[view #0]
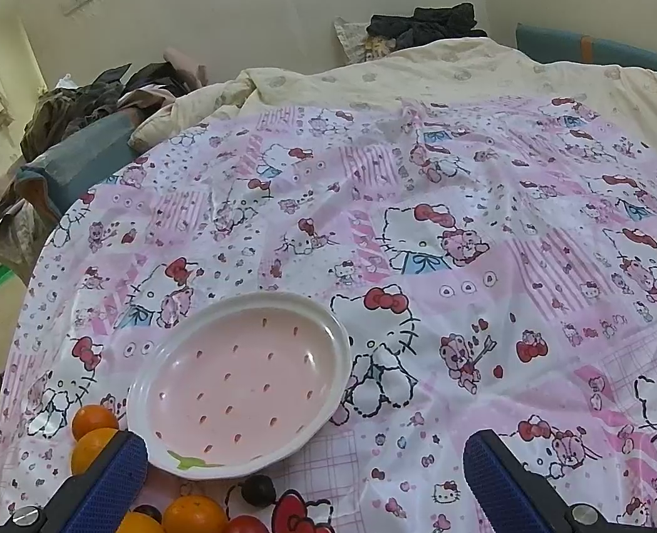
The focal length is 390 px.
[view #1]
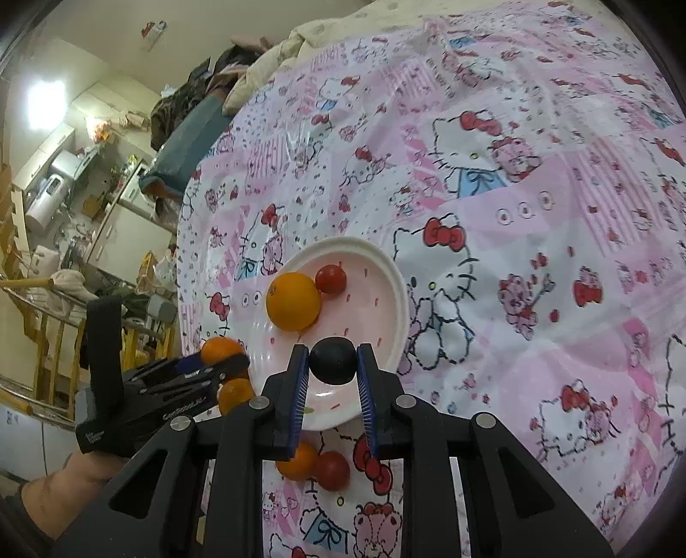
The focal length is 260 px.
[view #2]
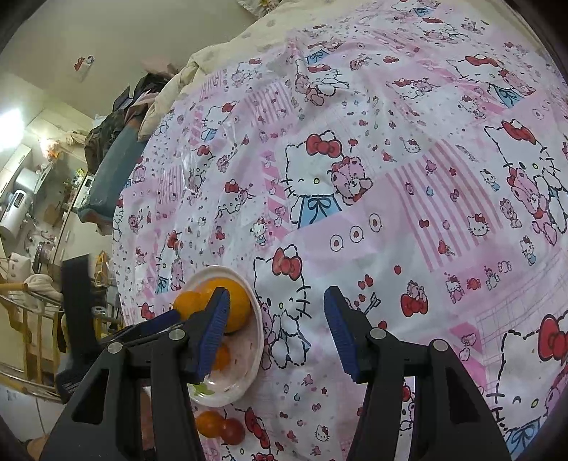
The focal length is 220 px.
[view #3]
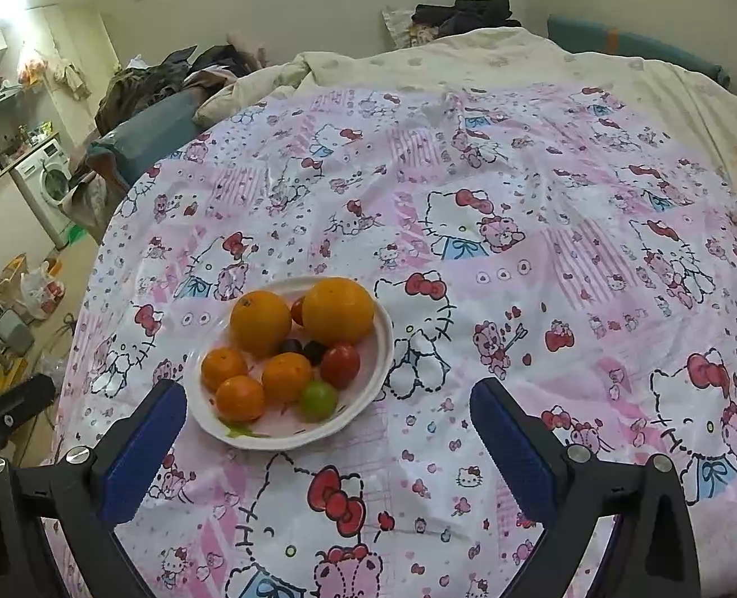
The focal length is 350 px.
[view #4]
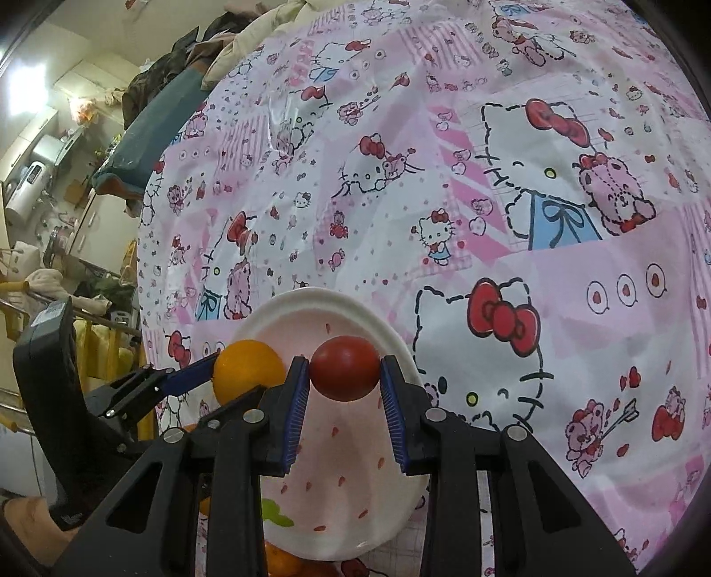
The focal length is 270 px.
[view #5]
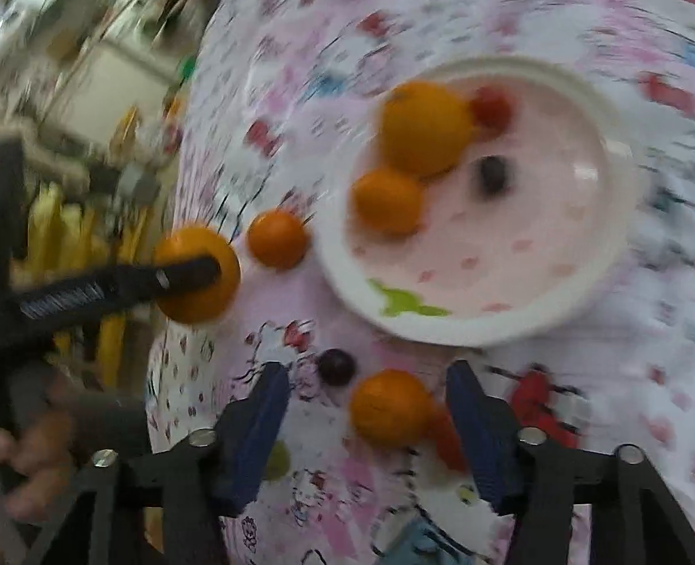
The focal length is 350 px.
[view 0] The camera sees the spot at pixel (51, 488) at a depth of 229 mm.
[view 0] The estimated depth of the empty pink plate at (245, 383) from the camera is 323 mm.
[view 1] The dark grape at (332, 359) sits 114 mm from the camera.
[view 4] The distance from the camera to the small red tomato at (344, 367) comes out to 114 mm.
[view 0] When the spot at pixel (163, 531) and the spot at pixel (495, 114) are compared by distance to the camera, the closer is the spot at pixel (163, 531).
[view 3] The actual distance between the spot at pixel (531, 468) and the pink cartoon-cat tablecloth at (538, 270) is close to 286 mm.
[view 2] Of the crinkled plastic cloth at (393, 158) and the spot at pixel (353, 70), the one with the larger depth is the spot at pixel (353, 70).
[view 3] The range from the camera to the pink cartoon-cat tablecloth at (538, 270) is 317 mm.
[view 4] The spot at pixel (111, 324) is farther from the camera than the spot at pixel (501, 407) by 939 mm.
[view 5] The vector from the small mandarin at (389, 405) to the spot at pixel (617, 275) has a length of 132 mm.
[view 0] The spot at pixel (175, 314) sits 404 mm from the camera.
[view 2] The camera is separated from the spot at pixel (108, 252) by 2010 mm.
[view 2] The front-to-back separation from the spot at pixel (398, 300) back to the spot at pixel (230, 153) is 228 mm.
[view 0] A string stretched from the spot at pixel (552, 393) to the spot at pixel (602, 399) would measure 44 mm.
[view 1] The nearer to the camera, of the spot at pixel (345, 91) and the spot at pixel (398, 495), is the spot at pixel (398, 495).
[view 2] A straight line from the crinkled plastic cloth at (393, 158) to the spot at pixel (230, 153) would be 305 mm long.
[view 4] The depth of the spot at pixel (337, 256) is 212 mm.
